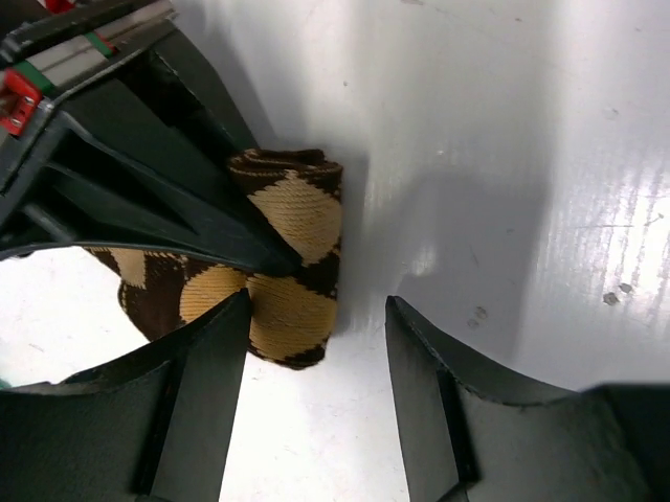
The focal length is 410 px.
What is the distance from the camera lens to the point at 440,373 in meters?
0.079

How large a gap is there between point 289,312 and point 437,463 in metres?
0.082

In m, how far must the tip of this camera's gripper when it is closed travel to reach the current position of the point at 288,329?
0.015

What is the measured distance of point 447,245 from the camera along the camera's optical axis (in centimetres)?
14.4

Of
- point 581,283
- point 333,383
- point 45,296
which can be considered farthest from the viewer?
point 45,296

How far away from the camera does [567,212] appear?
0.411 feet

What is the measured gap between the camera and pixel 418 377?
95mm

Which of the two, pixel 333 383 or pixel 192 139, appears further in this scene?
pixel 333 383

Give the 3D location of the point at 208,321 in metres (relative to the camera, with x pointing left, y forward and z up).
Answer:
(0.034, 0.110, -0.018)

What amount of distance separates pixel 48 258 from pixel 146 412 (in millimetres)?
242

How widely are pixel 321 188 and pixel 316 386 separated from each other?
0.320ft

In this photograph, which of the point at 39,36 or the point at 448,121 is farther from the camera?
the point at 448,121

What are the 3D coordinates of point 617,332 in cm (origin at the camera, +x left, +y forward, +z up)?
(-8.8, 12.6, -2.4)

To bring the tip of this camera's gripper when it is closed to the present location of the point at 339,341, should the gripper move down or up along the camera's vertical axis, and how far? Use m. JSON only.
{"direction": "down", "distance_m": 0.019}

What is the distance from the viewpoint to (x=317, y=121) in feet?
0.510

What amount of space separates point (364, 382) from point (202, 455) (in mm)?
87

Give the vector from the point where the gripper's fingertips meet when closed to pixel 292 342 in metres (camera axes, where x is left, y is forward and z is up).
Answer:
(0.009, 0.002, -0.015)

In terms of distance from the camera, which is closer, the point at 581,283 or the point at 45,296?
the point at 581,283

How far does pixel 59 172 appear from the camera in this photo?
0.128m

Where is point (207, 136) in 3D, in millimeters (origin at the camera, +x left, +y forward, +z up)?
(42, 137, 39)

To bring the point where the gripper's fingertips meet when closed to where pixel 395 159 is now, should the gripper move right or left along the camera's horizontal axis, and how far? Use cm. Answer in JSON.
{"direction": "right", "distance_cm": 2.8}

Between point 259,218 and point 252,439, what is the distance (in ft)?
0.441

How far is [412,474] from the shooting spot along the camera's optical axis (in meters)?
0.099

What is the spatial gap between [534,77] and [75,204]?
15.4cm

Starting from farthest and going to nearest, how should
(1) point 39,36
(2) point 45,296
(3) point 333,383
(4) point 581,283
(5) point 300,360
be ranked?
(2) point 45,296
(3) point 333,383
(5) point 300,360
(4) point 581,283
(1) point 39,36

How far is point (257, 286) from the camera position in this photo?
0.150 metres

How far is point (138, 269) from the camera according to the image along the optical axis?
0.187 meters
